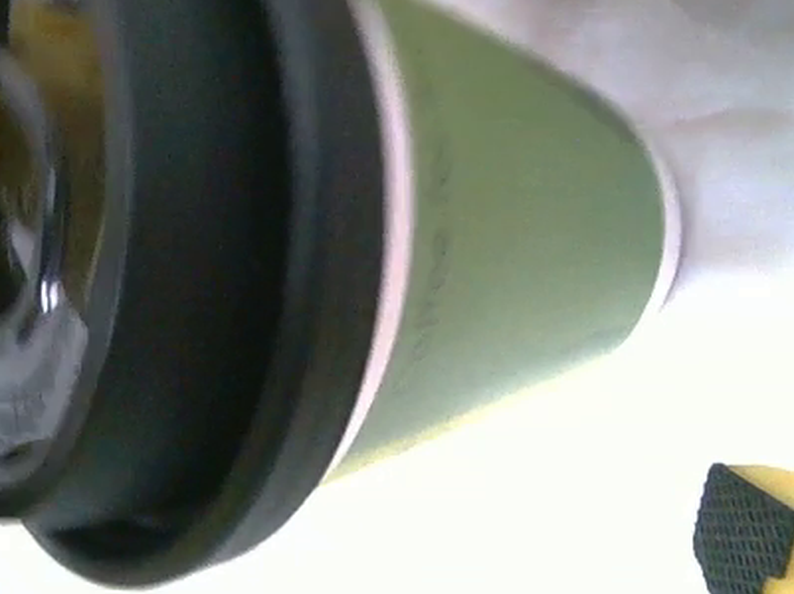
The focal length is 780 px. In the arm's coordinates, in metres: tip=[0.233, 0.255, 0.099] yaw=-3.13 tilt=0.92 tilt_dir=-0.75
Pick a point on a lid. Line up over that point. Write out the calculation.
Lid: at (139, 311)
Going straight down, the gripper lands at: (332, 504)
Offset right in the image ≈ 0.009 m (as if seen from straight overhead; perspective puts the point's pixel left of the landing spot)
Offset up in the image ≈ 0.023 m
Image right, in the arm's axes = (cos(yaw), sin(yaw)) = (cos(-3.13), sin(-3.13)) = (-1.000, -0.012)
Image up, in the arm's axes = (-sin(yaw), cos(yaw)) = (0.012, -1.000)
Move = offset right × image right + offset up × image up = 0.009 × (-1.000, -0.012) + 0.023 × (0.012, -1.000) = (-0.009, -0.023) m
Goal = tip + move = (0.233, 0.255) + (-0.009, -0.023) = (0.224, 0.232) m
Length of the move = √((-0.009)² + (-0.023)²) = 0.025 m
Already lined up (within 0.02 m)? 0.025 ≥ 0.02, so no
